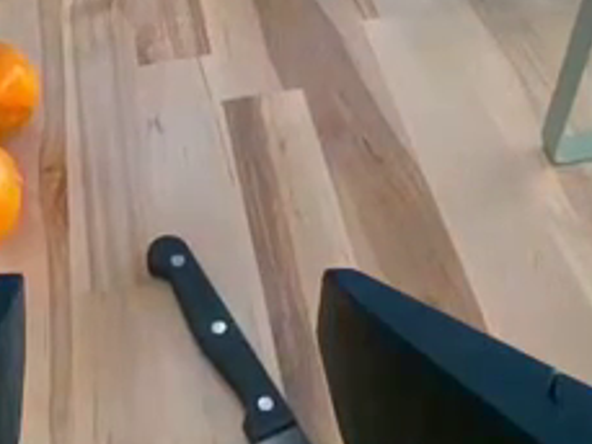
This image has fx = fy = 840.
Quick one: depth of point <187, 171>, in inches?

About 17.0 inches.

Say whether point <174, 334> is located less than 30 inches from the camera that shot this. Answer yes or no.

Yes.

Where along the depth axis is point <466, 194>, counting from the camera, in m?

About 0.422 meters.

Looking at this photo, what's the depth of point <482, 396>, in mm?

About 77 millimeters.

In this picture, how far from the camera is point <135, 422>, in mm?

About 347 millimeters.

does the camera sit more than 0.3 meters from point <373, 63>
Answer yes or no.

Yes.

